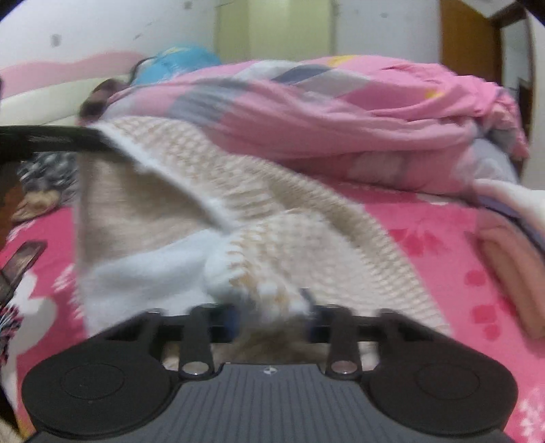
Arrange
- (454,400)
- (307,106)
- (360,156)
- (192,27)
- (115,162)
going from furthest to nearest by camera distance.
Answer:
(192,27) > (360,156) > (307,106) > (115,162) > (454,400)

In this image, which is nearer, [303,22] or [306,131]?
[306,131]

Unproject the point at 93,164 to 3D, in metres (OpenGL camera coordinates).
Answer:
(-0.107, 0.041, -0.121)

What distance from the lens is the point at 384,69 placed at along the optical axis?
0.467 meters

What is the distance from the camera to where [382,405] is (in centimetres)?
3.9

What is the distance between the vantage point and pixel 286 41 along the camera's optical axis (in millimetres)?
1379

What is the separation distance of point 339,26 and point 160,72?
1665 millimetres

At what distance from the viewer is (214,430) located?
0.035 metres

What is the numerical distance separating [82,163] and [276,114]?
356 mm

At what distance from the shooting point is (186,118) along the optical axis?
0.458m

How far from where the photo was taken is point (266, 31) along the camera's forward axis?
4.478 feet

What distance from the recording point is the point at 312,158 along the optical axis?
48.2 cm

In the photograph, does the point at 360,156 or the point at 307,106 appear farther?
the point at 360,156

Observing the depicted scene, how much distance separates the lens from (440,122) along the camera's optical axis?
0.411m

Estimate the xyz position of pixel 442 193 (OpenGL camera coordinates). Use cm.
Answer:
(40.8, 9.3, -48.7)

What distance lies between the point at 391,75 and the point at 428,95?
89 millimetres

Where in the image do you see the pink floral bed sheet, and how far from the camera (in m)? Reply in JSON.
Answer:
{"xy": [436, 239], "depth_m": 0.374}

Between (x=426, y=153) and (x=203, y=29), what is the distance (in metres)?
1.806
